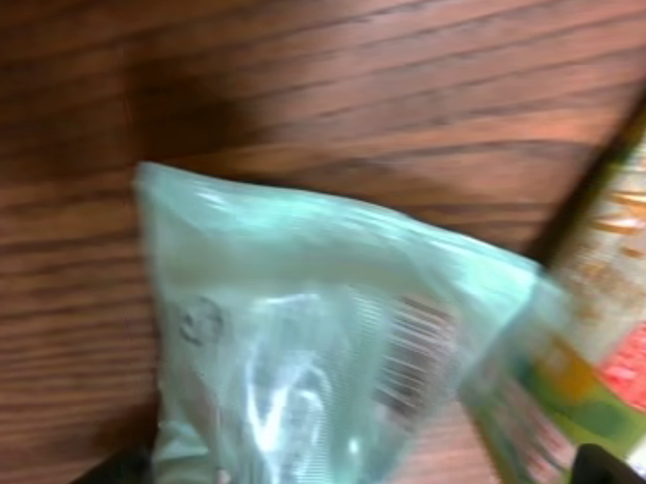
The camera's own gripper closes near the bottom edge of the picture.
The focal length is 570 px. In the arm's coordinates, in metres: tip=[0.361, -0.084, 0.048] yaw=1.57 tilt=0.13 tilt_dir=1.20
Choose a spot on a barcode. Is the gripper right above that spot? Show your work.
Barcode: at (414, 352)
Spot straight below the gripper: (326, 329)
Error right in the picture ≈ 0.021 m
Error up in the picture ≈ -0.007 m
Picture right, in the arm's axes = (cos(yaw), sin(yaw)) = (cos(1.57), sin(1.57)) = (0.001, 1.000)
Picture up, in the arm's axes = (-sin(yaw), cos(yaw)) = (-1.000, 0.001)
Move = error right × picture right + error up × picture up = 0.021 × (0.001, 1.000) + (-0.007) × (-1.000, 0.001) = (0.007, 0.021) m
Target = tip + move = (0.361, -0.084) + (0.007, 0.021) = (0.368, -0.063) m
Length of the move = √(0.007² + 0.021²) = 0.022 m
Lined up (within 0.02 m)? 0.022 ≥ 0.02, so no
